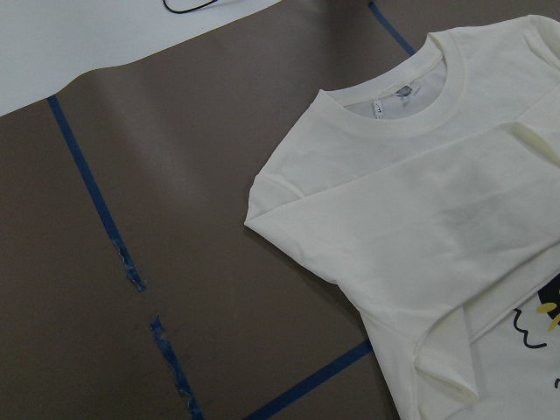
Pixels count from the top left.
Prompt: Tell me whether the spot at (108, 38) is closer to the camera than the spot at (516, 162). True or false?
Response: False.

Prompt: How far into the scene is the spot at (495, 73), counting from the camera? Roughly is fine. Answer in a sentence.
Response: The camera sees the spot at (495, 73) at a depth of 0.48m.

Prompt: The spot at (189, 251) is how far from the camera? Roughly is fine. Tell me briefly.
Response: The scene depth at the spot at (189, 251) is 0.39m.

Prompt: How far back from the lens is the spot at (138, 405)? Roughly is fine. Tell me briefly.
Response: From the lens, the spot at (138, 405) is about 0.33m away.

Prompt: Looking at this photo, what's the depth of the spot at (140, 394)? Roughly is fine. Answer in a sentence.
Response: The distance between the lens and the spot at (140, 394) is 0.34m.

